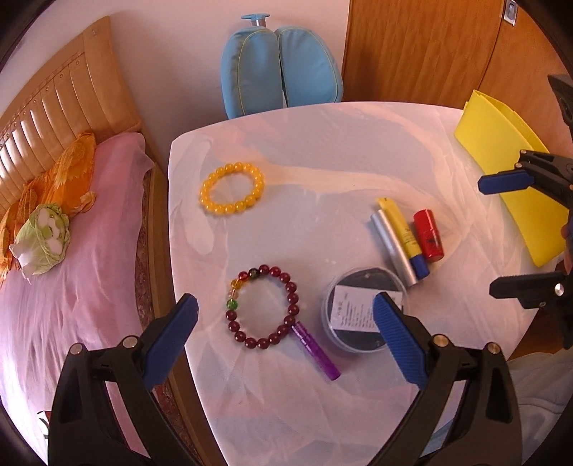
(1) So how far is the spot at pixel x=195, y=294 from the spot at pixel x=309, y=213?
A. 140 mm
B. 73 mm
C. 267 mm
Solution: A.
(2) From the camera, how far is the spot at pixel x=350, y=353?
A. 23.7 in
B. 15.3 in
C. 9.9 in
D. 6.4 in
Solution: D.
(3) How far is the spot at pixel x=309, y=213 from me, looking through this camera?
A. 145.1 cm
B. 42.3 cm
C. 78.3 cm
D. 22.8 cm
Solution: D.
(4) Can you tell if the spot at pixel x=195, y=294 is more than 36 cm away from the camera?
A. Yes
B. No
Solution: B.
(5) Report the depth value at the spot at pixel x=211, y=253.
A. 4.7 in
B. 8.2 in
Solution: B.
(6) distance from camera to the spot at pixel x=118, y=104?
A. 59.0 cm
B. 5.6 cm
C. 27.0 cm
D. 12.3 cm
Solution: A.
